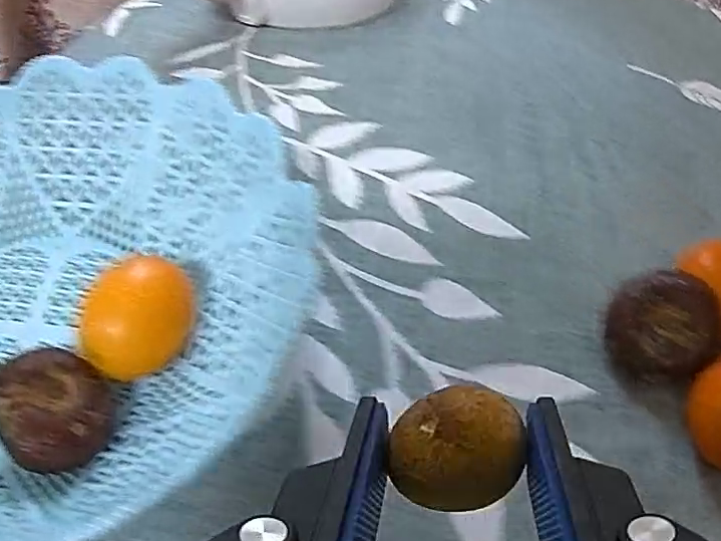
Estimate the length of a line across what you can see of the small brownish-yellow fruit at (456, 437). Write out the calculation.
Physical span ≈ 2.4 cm
Edges: (456, 385), (456, 511)
Apparent span = 511 − 385 = 126 px
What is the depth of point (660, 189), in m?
0.302
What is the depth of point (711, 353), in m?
0.207
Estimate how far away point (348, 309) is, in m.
0.227
